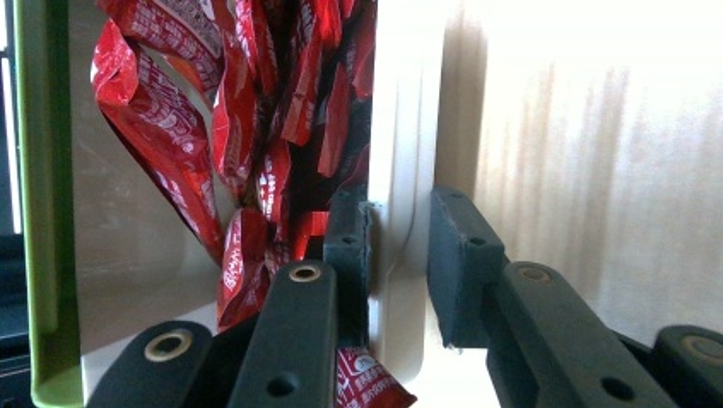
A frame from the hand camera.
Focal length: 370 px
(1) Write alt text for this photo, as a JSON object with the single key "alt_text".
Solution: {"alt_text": "Dark gripper fingers on either side of a white container wall, with a pile of red shiny packets inside the container."}
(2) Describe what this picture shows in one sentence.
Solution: A dark robotic gripper straddles the white wall of a green-rimmed container filled with red, shiny-wrapped packets, beside a pale wood-like surface.
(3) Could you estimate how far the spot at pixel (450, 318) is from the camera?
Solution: 3.2 inches
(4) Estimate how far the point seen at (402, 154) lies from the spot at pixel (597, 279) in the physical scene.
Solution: 2.9 inches
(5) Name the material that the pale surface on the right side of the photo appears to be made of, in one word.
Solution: Wood
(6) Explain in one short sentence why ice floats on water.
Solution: Ice floats because it is less dense than liquid water.
